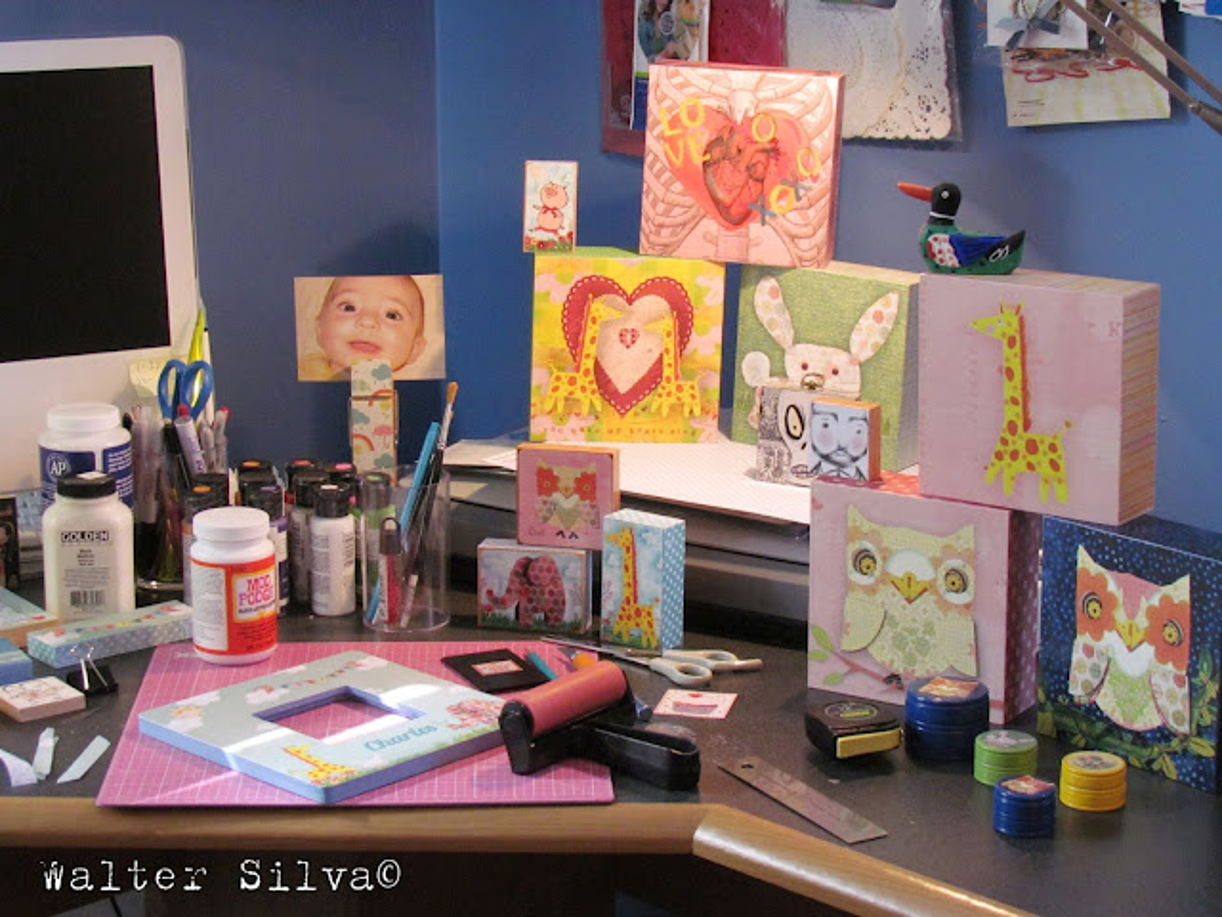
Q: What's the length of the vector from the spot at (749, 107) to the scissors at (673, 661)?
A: 1.6 ft
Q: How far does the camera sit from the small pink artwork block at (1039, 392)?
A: 5.6 ft
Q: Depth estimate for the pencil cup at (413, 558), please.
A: 6.4 ft
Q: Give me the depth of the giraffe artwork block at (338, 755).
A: 5.4 ft
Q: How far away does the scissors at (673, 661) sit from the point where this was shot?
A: 6.0 ft
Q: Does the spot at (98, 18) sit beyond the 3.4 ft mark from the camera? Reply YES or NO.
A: YES
